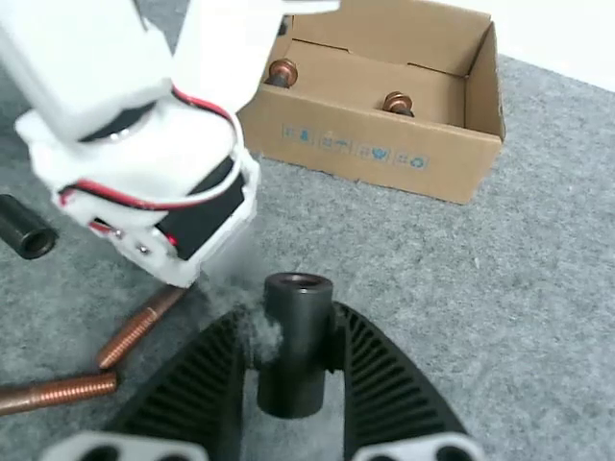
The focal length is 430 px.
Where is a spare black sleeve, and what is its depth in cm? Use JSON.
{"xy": [24, 231], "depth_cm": 19.9}
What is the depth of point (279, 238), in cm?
23.3
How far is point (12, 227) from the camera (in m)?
0.20
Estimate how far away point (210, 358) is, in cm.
10.1
